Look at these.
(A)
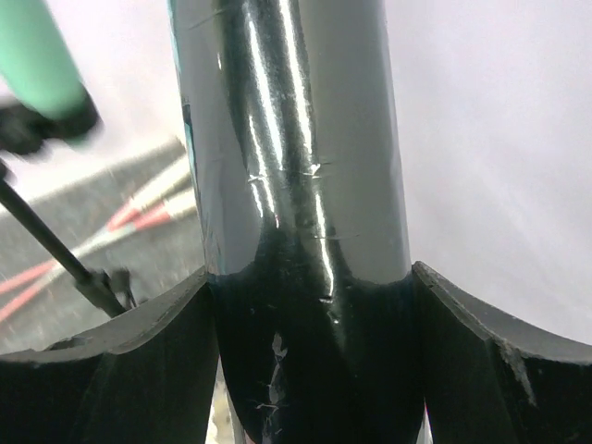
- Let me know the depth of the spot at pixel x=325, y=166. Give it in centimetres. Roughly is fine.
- 10cm
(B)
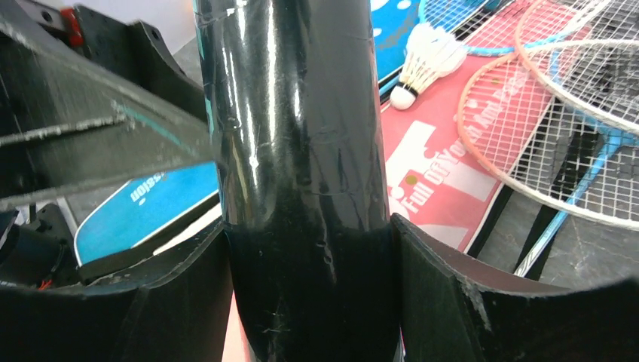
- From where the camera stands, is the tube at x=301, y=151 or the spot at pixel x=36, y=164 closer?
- The tube at x=301, y=151
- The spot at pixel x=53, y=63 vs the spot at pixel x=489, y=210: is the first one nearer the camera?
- Yes
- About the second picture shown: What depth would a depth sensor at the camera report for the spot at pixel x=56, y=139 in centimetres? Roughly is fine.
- 12cm
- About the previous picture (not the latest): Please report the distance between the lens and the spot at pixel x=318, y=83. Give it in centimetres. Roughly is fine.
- 10cm
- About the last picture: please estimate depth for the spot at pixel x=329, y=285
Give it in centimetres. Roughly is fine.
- 10cm
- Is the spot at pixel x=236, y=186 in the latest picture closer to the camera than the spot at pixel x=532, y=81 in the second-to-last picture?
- Yes
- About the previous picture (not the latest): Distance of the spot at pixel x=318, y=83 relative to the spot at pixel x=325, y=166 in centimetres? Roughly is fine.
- 2cm
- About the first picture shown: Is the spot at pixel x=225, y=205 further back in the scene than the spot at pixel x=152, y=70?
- No
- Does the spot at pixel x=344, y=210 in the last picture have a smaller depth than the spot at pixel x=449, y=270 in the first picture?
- Yes
